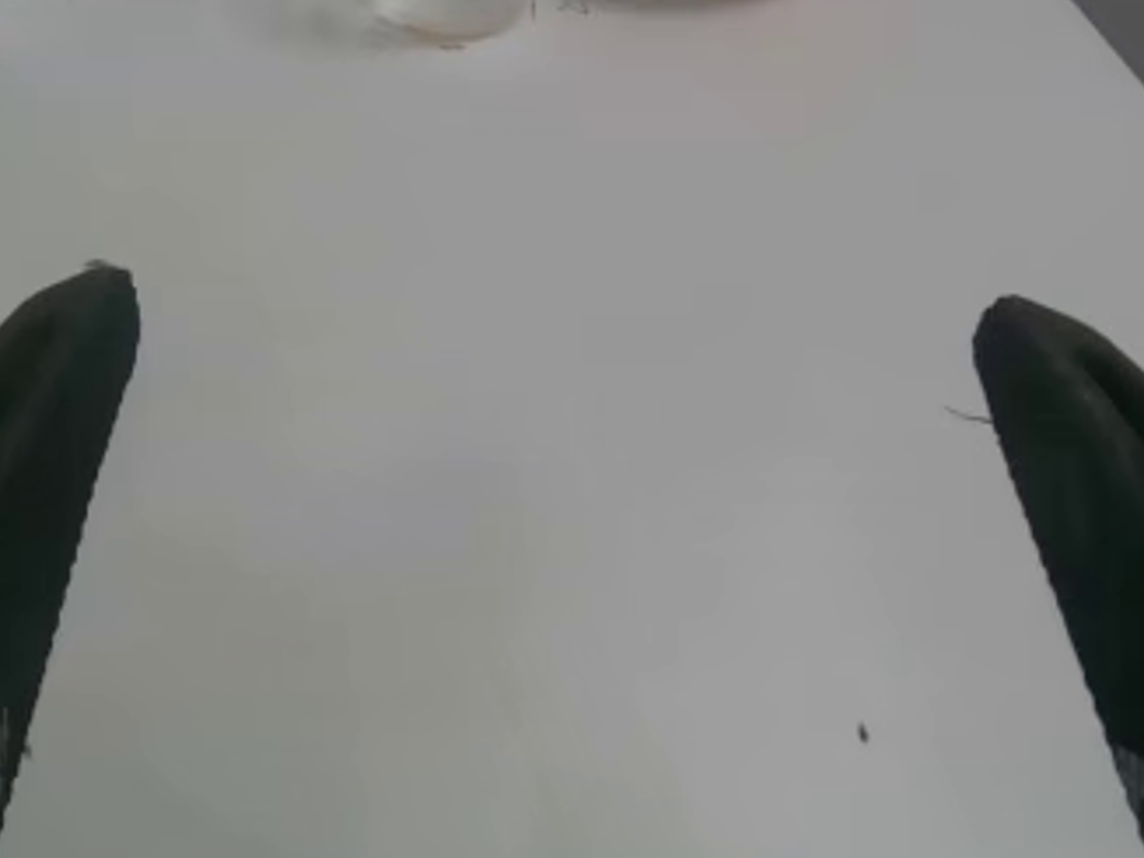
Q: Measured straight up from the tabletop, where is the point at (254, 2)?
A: Relative to the tabletop, the height of the point at (254, 2) is 0.000 m.
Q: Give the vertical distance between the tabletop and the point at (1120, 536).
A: Measured up from the tabletop, the point at (1120, 536) is at 0.146 m.
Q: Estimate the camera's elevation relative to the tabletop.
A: The lens's height over the tabletop is 0.218 m.
